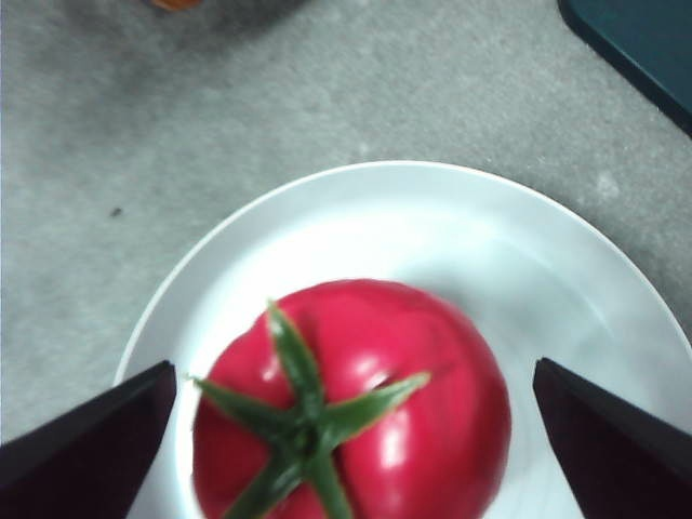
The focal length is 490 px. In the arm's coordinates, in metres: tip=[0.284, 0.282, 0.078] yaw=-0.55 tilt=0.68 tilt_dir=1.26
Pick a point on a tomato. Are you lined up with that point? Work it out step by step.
Tomato: pixel (430, 456)
Going straight down, the gripper lands at: (358, 375)
Error right in the picture: about 0.019 m
Error up in the picture: about -0.017 m
Picture right, in the arm's axes = (cos(yaw), sin(yaw)) = (cos(-0.55), sin(-0.55)) = (0.853, -0.523)
Picture up, in the arm's axes = (-sin(yaw), cos(yaw)) = (0.523, 0.853)
Move = error right * picture right + error up * picture up = 0.019 * (0.853, -0.523) + (-0.017) * (0.523, 0.853) = (0.007, -0.024) m
Goal = tip + move = (0.284, 0.282) + (0.007, -0.024) = (0.291, 0.258) m
Distance to move = sqrt(0.007^2 + (-0.024)^2) = 0.025 m
Lined up (within 0.02 m)? 0.025 >= 0.02, so no
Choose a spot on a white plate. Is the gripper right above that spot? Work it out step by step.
White plate: pixel (544, 285)
Going straight down, the gripper lands at: (358, 375)
Error right in the picture: about 0.056 m
Error up in the picture: about 0.032 m
Picture right, in the arm's axes = (cos(yaw), sin(yaw)) = (cos(-0.55), sin(-0.55)) = (0.853, -0.523)
Picture up, in the arm's axes = (-sin(yaw), cos(yaw)) = (0.523, 0.853)
Move = error right * picture right + error up * picture up = 0.056 * (0.853, -0.523) + 0.032 * (0.523, 0.853) = (0.065, -0.002) m
Goal = tip + move = (0.284, 0.282) + (0.065, -0.002) = (0.349, 0.280) m
Distance to move = sqrt(0.065^2 + (-0.002)^2) = 0.065 m
Lined up (within 0.02 m)? 0.065 >= 0.02, so no
